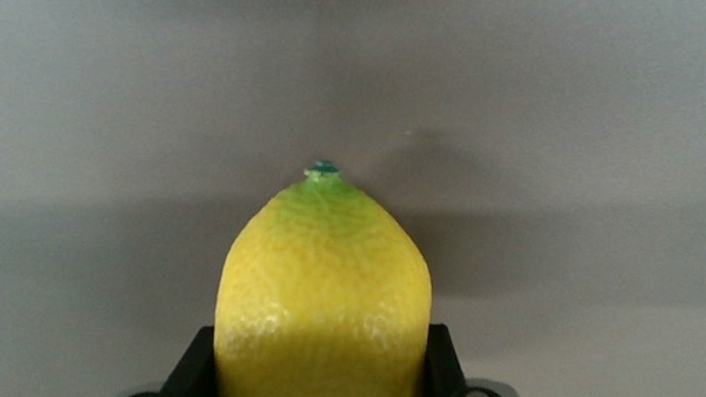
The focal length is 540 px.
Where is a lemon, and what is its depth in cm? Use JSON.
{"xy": [326, 294], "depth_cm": 13.2}
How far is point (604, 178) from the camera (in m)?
0.165
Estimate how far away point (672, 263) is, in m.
0.173
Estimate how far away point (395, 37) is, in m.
0.157
